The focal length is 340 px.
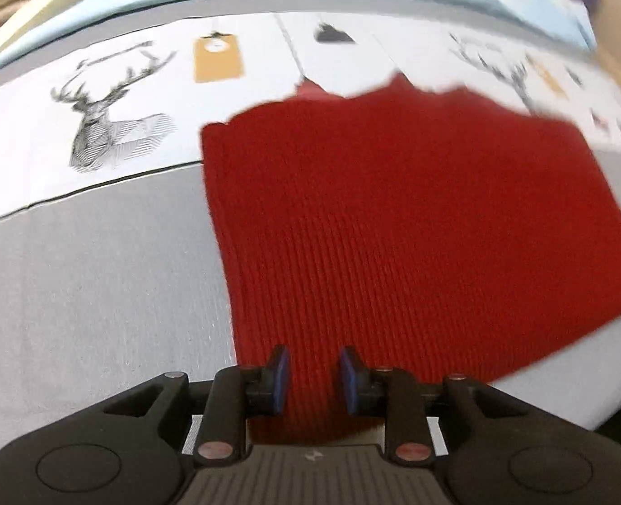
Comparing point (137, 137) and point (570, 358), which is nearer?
point (570, 358)

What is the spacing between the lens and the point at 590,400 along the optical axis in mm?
216

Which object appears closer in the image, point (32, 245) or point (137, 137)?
point (32, 245)

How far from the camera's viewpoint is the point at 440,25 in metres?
0.469

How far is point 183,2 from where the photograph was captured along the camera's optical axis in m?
0.436

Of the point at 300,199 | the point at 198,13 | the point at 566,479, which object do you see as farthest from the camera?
the point at 198,13

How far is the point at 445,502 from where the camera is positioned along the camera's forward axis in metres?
0.042

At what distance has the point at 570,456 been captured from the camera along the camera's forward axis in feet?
0.144

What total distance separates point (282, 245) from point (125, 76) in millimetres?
343

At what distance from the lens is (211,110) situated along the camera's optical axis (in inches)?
12.30

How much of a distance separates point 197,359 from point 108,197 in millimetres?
167

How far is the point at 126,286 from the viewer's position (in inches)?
8.98

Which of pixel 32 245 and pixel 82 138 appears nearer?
pixel 32 245

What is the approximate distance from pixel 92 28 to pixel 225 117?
414 millimetres

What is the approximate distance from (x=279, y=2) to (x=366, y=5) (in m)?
0.151

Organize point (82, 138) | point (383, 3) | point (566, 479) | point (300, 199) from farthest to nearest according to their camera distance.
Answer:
point (383, 3) → point (82, 138) → point (300, 199) → point (566, 479)

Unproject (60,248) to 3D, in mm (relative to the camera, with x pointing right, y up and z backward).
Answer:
(-218, 7, -234)

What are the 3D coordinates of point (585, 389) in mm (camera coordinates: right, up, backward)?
(264, -126, -220)

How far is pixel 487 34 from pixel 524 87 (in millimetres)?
180

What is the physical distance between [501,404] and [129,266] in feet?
0.832

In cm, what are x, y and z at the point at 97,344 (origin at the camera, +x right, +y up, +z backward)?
(-15.8, -6.6, -20.7)

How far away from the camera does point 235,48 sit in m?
0.368

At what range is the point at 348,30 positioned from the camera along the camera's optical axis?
1.366ft
